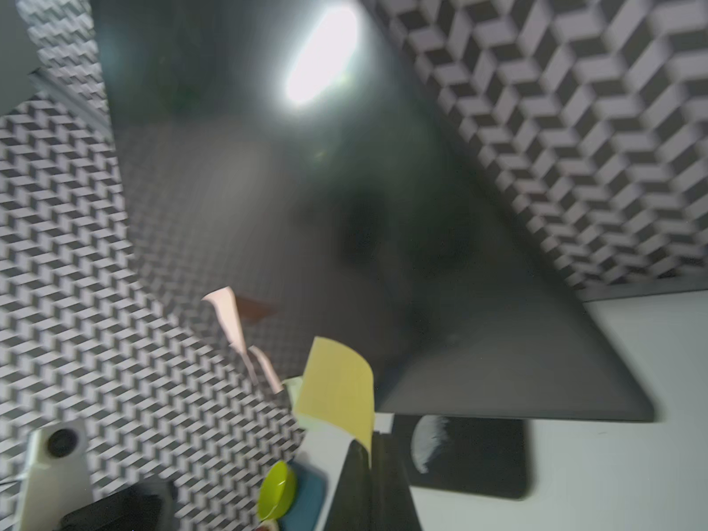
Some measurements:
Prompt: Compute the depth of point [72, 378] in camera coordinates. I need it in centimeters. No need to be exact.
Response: I'd estimate 58 cm.

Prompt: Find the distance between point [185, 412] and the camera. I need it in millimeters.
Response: It's about 686 mm away.

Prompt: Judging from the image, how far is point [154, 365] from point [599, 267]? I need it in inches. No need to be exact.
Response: They're about 34 in apart.

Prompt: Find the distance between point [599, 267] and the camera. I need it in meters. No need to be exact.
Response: About 0.42 m from the camera.

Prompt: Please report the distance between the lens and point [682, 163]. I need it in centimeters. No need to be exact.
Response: It's about 29 cm away.

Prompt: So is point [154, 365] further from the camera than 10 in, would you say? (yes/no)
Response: yes

